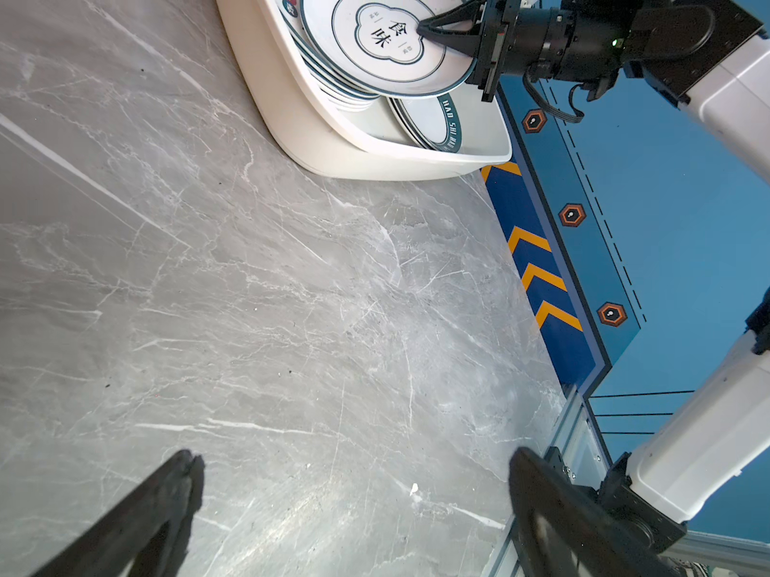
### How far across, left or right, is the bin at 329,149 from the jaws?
1.9 centimetres left

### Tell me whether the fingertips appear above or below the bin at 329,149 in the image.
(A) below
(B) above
(A)

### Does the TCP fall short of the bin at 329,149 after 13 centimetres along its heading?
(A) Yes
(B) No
(A)

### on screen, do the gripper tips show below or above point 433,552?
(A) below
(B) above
(B)

